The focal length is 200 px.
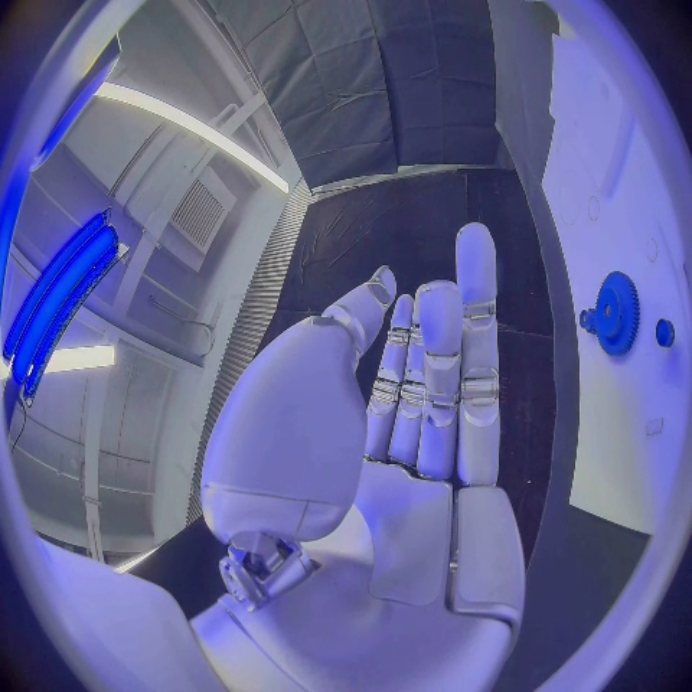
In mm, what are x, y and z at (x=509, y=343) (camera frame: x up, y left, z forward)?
(10, -600, 591)

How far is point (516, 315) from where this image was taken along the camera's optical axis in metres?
0.59

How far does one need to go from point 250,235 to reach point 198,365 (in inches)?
40.21

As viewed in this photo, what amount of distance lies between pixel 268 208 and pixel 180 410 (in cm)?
165.6

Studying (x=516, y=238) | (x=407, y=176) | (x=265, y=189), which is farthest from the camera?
(x=265, y=189)

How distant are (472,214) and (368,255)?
56.4cm

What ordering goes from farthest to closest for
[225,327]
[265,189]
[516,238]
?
1. [265,189]
2. [225,327]
3. [516,238]

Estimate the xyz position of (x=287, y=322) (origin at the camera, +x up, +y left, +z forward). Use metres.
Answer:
(0.110, 0.339, 1.038)

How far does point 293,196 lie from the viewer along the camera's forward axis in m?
1.54

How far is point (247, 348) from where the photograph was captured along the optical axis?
115.3cm

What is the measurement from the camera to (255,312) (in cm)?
122.4

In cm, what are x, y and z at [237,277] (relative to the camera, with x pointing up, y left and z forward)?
(46.7, 94.0, 144.2)

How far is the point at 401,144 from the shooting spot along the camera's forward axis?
0.91 m

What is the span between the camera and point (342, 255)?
102.3 cm

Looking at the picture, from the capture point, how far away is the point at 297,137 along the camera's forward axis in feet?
3.14

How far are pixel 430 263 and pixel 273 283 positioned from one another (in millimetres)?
971

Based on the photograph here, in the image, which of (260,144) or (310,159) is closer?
(310,159)

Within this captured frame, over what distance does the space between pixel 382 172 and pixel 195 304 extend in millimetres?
1883

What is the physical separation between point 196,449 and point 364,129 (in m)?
2.05

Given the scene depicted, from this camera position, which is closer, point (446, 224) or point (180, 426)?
point (446, 224)

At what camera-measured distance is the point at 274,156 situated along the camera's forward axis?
79.88 inches

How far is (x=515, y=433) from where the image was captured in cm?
50.3

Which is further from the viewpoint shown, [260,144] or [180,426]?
[260,144]
